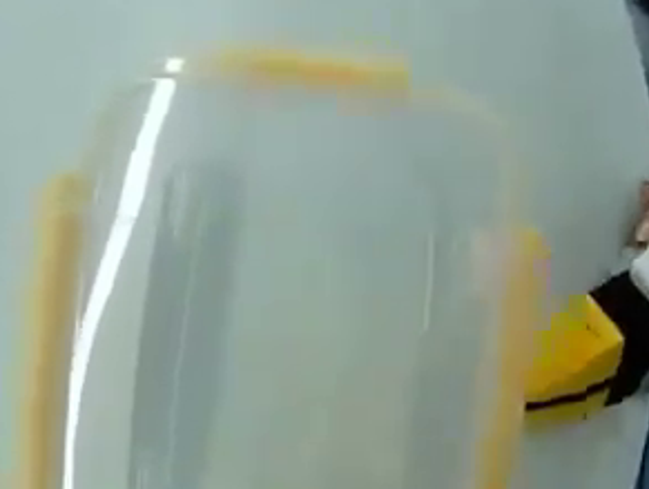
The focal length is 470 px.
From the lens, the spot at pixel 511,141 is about 22.0 centimeters away.
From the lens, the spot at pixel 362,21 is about 22.5 centimeters away.
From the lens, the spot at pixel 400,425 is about 19.4 centimeters away.
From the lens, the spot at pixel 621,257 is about 21.5 centimeters away.
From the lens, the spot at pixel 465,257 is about 20.8 centimeters away.
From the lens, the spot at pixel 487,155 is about 21.7 centimeters away.
